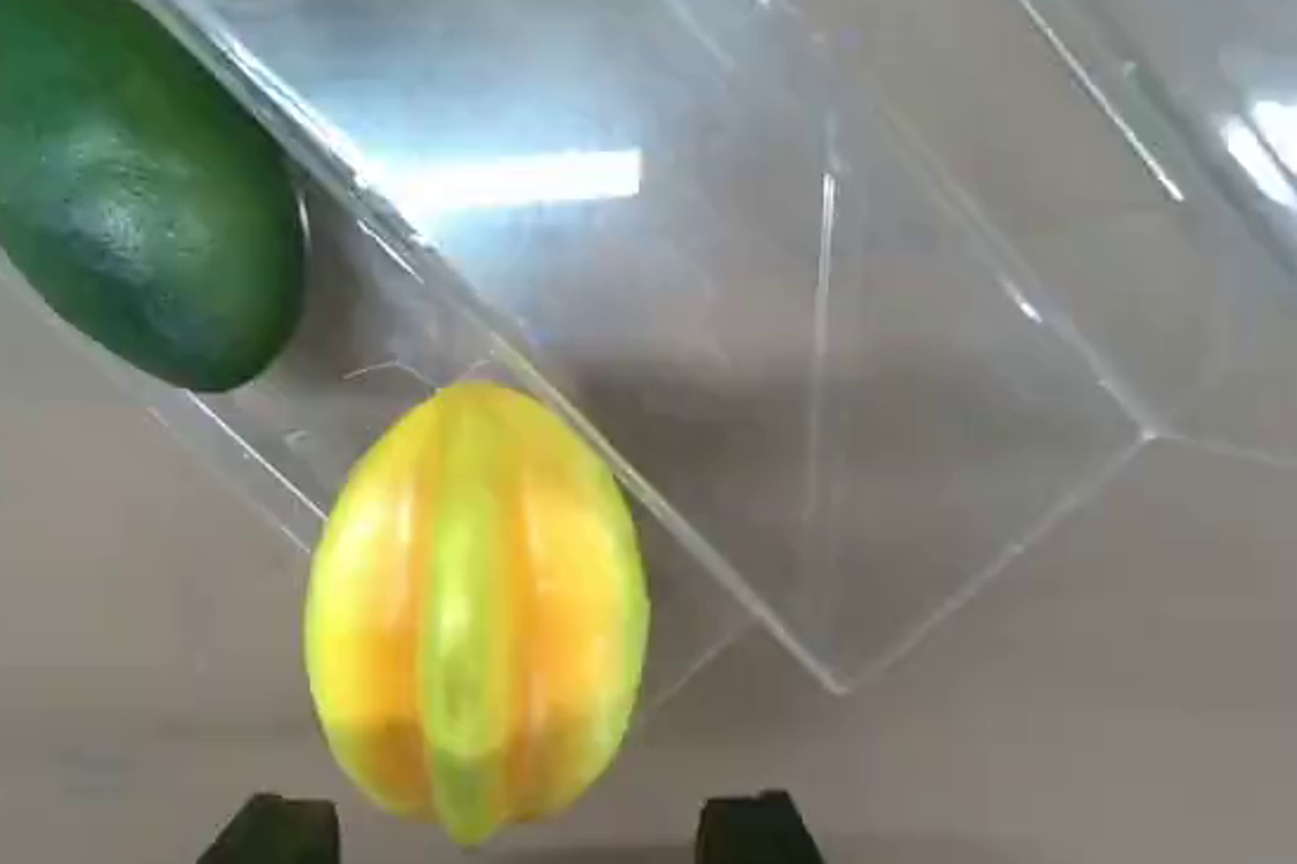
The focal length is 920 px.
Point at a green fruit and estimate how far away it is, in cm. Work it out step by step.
Location: (112, 166)
Edges: (5, 252), (199, 65)
Size in the image = √((199 - 5)² + (252 - 65)²) = 269 px
Physical size ≈ 5.3 cm
Depth = focal length · physical size / size in the image = 920 · 5.3 / 269 = 18.1 cm
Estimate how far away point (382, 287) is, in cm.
25.4
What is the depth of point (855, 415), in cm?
26.3
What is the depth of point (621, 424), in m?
0.264
